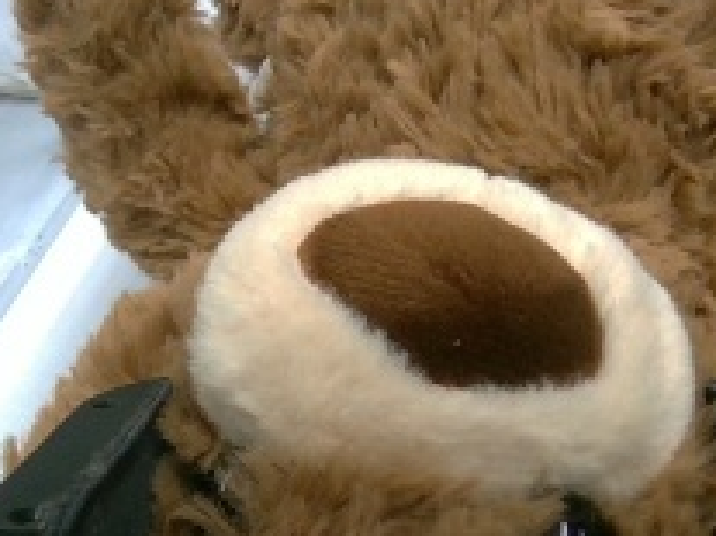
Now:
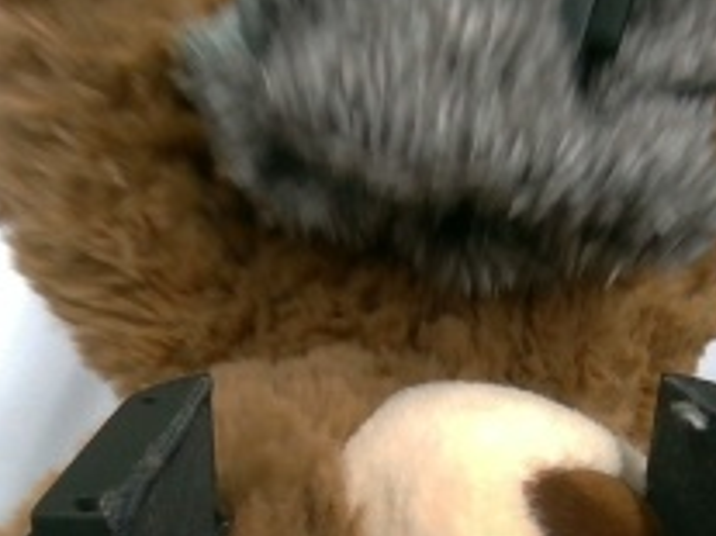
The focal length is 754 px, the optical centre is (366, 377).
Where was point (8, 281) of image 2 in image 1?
hidden
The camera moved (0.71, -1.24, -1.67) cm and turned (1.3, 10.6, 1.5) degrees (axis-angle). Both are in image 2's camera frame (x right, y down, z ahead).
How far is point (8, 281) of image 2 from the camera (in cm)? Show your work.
In image 1: hidden, so can't triangulate
Estimated depth ≈ 26.3 cm
